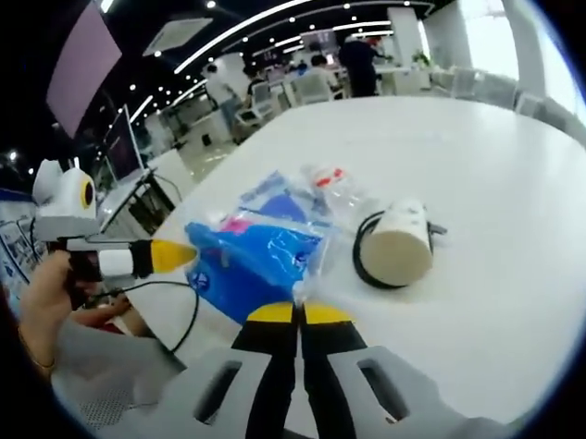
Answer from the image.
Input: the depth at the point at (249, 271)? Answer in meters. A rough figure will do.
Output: Approximately 0.13 m.
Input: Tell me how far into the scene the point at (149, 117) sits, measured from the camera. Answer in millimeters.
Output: Depth: 3806 mm.
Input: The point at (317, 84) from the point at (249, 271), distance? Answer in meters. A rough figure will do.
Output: That's roughly 2.61 m.
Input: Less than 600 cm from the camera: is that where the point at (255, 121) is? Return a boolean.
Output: true
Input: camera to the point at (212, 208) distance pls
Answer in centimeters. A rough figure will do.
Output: Around 44 cm.
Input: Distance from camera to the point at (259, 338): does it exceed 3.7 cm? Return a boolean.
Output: true
